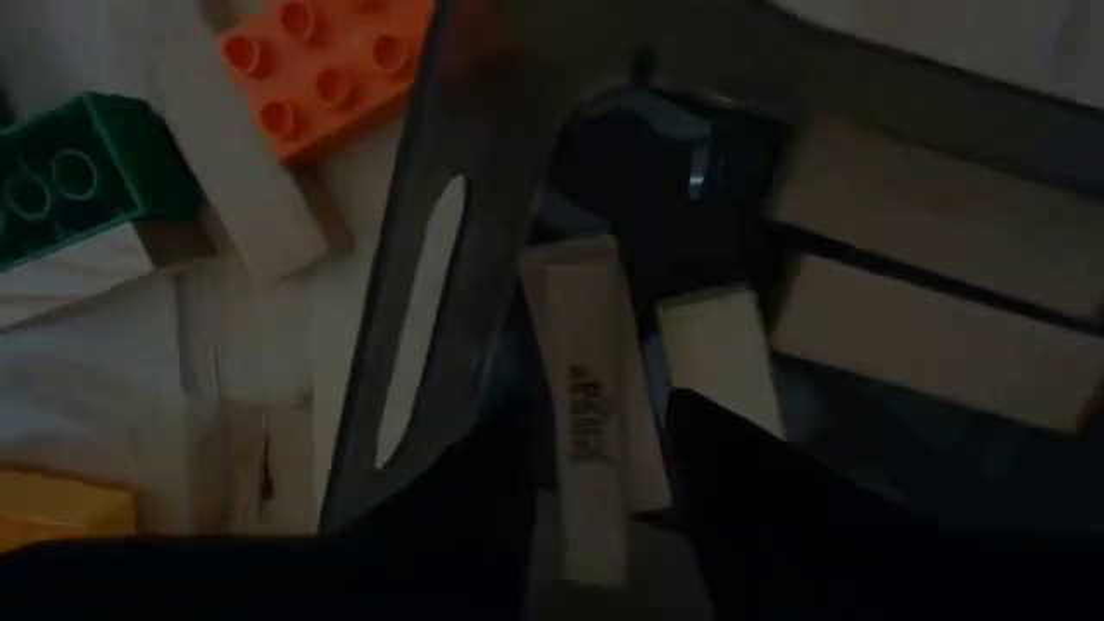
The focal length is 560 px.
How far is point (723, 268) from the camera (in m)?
0.150
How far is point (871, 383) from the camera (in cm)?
14.6
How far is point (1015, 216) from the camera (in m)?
0.124
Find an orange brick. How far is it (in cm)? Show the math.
Location: (328, 52)
Opposite edges: (237, 82), (413, 82)
Span in pixels = 413 - 237 = 176 px
Real span: about 4.4 cm
Distance from the camera = focal length * real span / span in pixels = 560 * 4.4 / 176 = 14.0 cm
